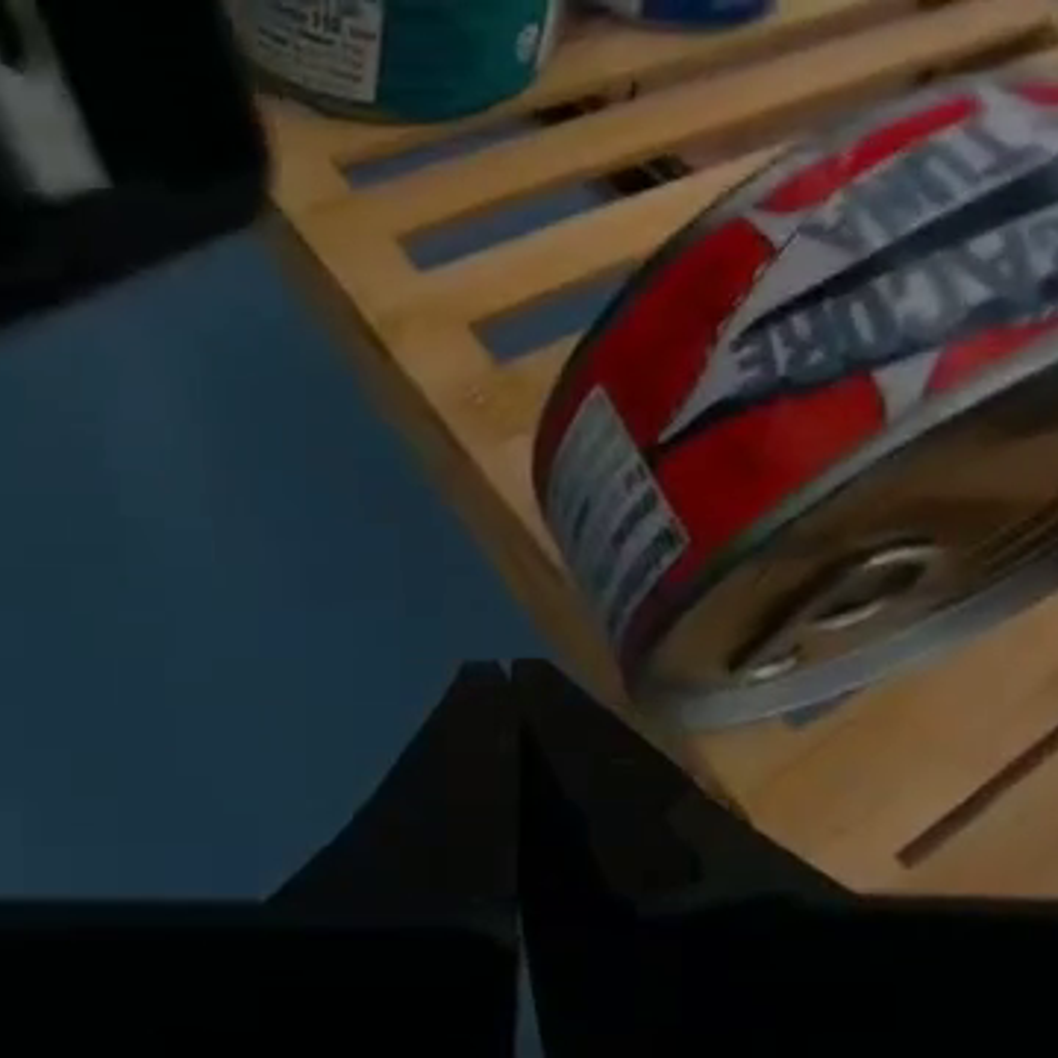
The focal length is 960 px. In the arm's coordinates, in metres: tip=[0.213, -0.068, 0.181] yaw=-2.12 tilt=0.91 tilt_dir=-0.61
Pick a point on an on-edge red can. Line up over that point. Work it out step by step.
On-edge red can: pixel (965, 348)
Going straight down, the gripper lands at: (393, 962)
Error right in the image ~ 0.041 m
Error up in the image ~ 0.021 m
Image right, in the arm's axes = (cos(yaw), sin(yaw)) = (cos(-2.12), sin(-2.12)) = (-0.522, -0.853)
Image up, in the arm's axes = (-sin(yaw), cos(yaw)) = (0.853, -0.522)
Move = error right * image right + error up * image up = 0.041 * (-0.522, -0.853) + 0.021 * (0.853, -0.522) = (-0.003, -0.046) m
Goal = tip + move = (0.213, -0.068) + (-0.003, -0.046) = (0.210, -0.114) m
Length of the move = sqrt((-0.003)**2 + (-0.046)**2) = 0.046 m
Lined up to begin with (within 0.02 m)? 0.046 >= 0.02, so no
